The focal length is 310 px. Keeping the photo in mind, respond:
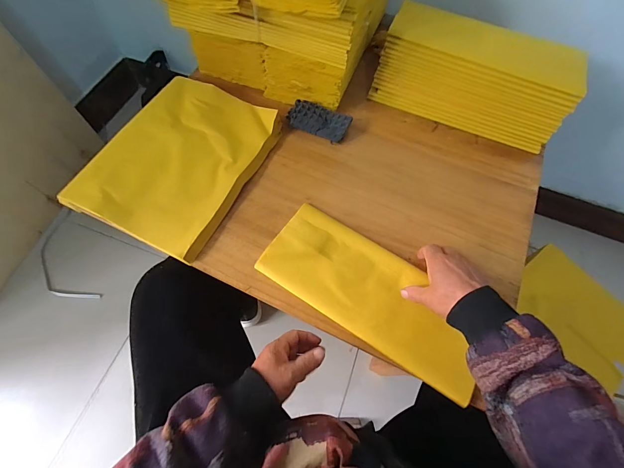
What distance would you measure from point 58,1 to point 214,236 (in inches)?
37.26

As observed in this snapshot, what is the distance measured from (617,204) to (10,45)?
174.8 cm

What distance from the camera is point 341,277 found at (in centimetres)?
42.4

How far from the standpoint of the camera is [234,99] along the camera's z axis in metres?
0.550

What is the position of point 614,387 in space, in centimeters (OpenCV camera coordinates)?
(66.0, 33.5, 67.1)

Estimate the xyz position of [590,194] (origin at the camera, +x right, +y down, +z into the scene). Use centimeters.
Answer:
(95.3, -13.4, 105.1)

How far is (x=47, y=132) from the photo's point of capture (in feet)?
2.937

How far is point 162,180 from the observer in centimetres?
47.6

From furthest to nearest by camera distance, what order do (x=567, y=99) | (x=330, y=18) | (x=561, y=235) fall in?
(x=561, y=235), (x=567, y=99), (x=330, y=18)

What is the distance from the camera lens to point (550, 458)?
0.253 metres

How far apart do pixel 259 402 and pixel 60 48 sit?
1.126 meters

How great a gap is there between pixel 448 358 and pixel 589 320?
594 millimetres

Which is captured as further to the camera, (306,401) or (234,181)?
(306,401)

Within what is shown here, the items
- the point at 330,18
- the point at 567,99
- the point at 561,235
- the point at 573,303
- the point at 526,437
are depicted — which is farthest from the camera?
the point at 561,235

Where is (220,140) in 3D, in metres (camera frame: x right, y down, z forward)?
(-0.153, -0.156, 0.512)

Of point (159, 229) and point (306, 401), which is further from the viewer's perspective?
point (306, 401)

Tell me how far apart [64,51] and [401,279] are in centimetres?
113.9

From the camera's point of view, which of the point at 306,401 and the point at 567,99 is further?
the point at 306,401

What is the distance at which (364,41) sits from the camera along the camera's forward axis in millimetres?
585

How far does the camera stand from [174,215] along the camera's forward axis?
0.455m

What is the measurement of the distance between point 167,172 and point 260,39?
10.46 inches

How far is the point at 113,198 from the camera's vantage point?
0.456m

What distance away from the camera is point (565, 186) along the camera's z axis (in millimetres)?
1122
